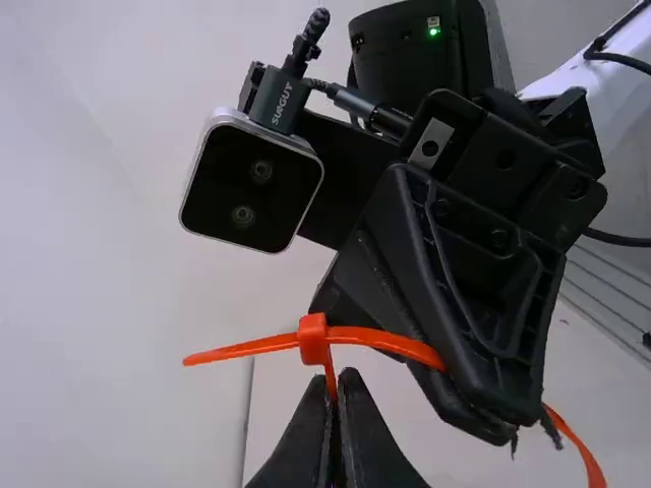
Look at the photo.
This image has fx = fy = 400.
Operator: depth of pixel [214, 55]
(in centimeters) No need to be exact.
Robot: 78 cm
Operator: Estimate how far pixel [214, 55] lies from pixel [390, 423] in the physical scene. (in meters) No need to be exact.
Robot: 0.76 m
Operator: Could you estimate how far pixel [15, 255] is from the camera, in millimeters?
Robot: 485 mm
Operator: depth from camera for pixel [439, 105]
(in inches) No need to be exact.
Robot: 5 in
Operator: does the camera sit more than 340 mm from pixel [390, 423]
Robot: yep
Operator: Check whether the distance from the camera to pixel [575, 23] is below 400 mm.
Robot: nope
